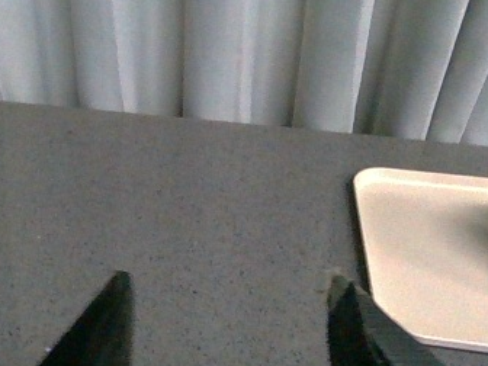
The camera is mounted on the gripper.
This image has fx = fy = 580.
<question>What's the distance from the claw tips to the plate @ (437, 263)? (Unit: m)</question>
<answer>Roughly 0.439 meters</answer>
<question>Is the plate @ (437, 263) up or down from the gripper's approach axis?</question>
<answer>Down</answer>
